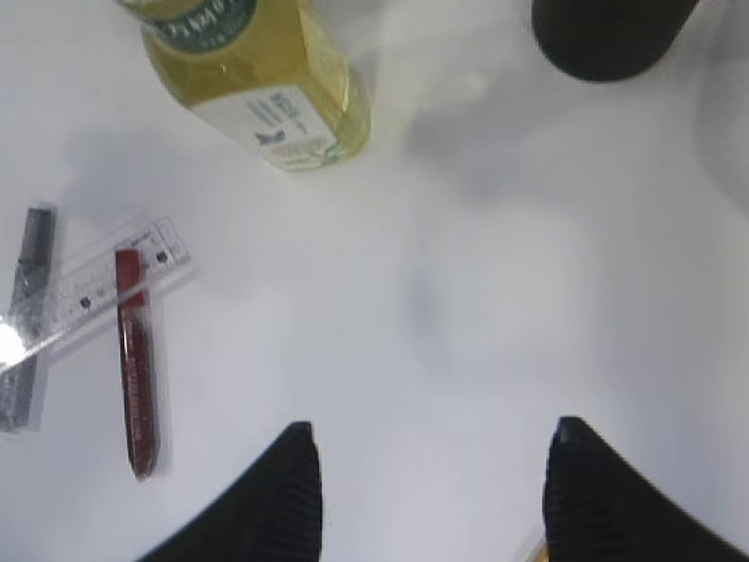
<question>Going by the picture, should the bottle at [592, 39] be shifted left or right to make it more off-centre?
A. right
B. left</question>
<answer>A. right</answer>
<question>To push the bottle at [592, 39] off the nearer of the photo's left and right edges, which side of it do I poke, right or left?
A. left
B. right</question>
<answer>A. left</answer>
